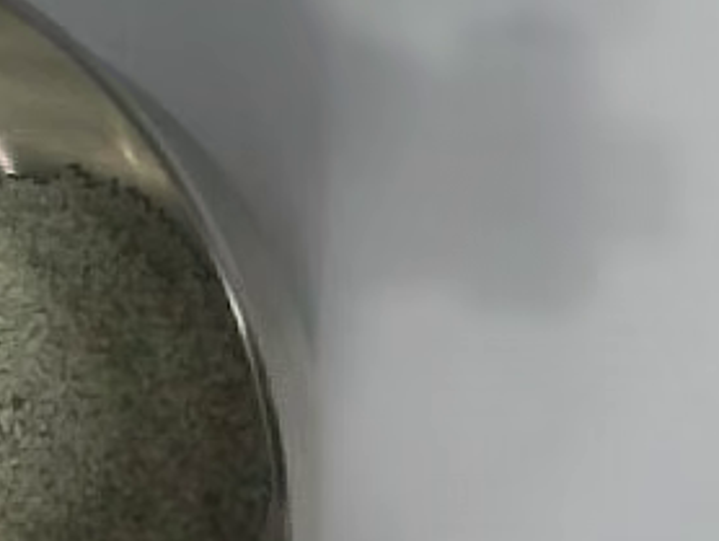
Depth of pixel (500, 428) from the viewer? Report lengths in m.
0.273 m

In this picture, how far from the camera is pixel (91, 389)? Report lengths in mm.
277 mm

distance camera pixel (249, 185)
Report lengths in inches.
11.3 in

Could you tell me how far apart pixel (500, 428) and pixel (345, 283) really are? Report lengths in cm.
4.4 cm

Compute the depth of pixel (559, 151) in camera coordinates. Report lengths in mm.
270 mm

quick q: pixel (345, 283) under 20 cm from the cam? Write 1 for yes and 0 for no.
0

